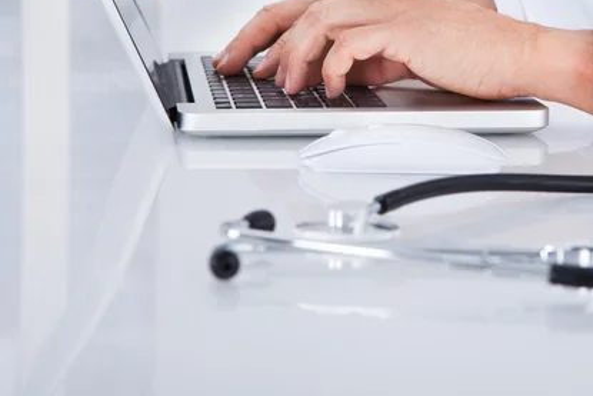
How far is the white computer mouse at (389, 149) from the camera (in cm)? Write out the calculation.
Opposite edges: (301, 150), (505, 154)
True span ~ 11.7 cm
Span in pixels = sqrt((505 - 301)**2 + (154 - 150)**2) = 204 px
Focal length ~ 1990 px
Depth = focal length * true span / span in pixels = 1990 * 11.7 / 204 = 114.1 cm
